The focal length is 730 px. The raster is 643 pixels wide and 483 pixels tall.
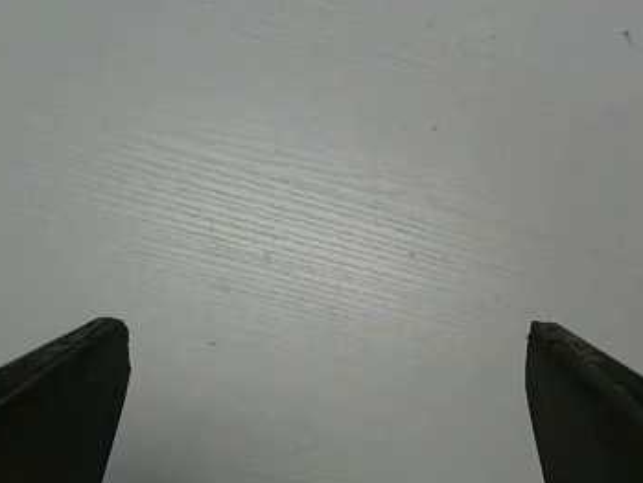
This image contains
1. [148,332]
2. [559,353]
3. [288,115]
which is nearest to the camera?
[559,353]

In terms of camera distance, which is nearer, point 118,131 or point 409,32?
point 118,131

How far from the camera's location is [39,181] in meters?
0.37

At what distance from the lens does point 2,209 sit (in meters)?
0.36

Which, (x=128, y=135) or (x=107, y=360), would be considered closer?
(x=107, y=360)

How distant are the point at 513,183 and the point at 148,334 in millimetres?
217

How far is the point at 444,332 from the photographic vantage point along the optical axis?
0.39 metres

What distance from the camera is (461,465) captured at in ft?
1.27

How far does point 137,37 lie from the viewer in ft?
1.27

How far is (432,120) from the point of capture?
0.41 meters

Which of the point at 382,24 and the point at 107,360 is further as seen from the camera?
the point at 382,24

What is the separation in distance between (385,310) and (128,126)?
0.17 metres

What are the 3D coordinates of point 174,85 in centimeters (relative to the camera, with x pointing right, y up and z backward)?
(-7.7, 8.2, -38.6)

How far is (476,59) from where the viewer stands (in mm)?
417

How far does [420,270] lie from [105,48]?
204 millimetres

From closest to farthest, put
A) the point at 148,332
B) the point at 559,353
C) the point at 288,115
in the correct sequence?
the point at 559,353
the point at 148,332
the point at 288,115

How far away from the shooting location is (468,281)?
400 mm

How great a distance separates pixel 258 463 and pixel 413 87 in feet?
0.72

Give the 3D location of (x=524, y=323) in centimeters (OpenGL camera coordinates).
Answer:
(11.4, -4.6, -40.3)

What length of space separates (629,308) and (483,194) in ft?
0.36

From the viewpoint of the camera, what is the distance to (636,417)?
89 mm

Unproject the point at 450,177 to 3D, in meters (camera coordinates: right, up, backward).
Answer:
(0.073, 0.036, -0.406)

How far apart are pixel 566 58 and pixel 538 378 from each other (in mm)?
338
